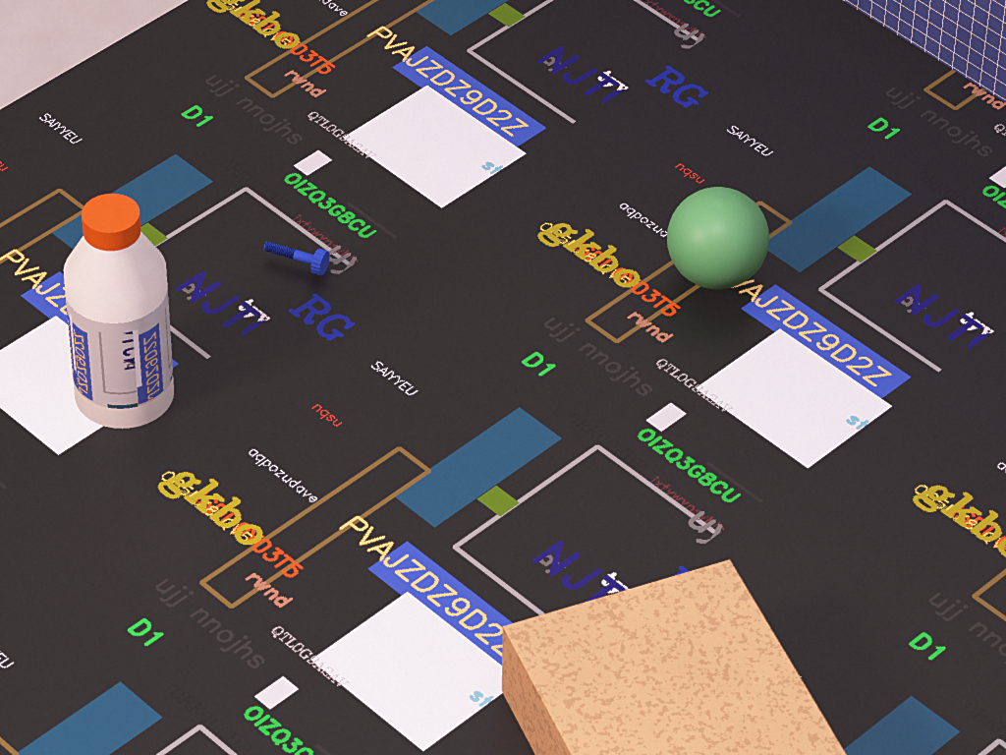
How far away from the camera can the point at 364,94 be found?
234.3cm

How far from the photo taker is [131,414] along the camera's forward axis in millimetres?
2140

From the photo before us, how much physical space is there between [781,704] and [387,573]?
0.786ft

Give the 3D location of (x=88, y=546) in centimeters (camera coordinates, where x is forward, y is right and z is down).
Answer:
(208.6, -21.6, 8.8)

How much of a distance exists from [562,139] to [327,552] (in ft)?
1.150

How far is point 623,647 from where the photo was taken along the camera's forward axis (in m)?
1.974

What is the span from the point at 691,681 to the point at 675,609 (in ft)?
0.158

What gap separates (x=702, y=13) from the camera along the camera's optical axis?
2.400m

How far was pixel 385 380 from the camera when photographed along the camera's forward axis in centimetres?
217.5

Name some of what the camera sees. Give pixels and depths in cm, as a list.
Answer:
- bottle [118,318]: 208.9 cm
- bolt [313,260]: 222.5 cm

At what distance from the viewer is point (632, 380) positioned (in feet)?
7.144

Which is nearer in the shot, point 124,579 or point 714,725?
point 714,725

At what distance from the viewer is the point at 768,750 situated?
6.328 feet

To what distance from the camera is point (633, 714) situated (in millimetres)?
1944

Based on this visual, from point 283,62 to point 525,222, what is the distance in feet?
0.649

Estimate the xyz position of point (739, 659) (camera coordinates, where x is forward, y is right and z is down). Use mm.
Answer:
(1970, 117, 139)

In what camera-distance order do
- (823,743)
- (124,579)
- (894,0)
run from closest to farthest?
(823,743) < (124,579) < (894,0)
